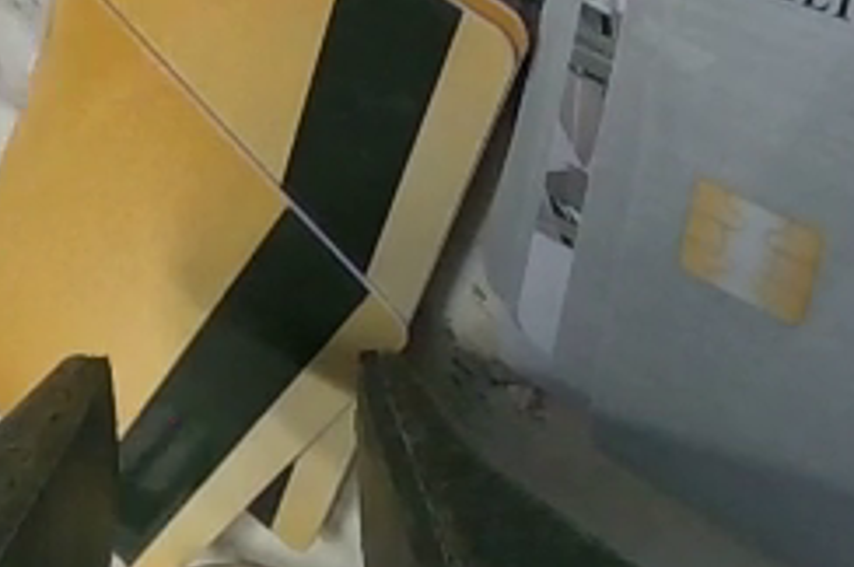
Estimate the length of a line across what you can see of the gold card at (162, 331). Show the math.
Real span ≈ 5.4 cm
Edge pixels: (5, 161), (285, 465)
Span in pixels = √((285 − 5)² + (465 − 161)²) = 413 px
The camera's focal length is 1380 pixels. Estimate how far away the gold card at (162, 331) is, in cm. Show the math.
Depth = focal length × real span ÷ span in pixels = 1380 × 5.4 ÷ 413 = 18.0 cm
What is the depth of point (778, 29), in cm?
9.7
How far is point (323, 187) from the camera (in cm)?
14.1
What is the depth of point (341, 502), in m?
0.17
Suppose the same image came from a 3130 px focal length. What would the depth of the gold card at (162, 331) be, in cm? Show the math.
Depth = focal length × real span ÷ span in pixels = 3130 × 5.4 ÷ 413 = 40.9 cm
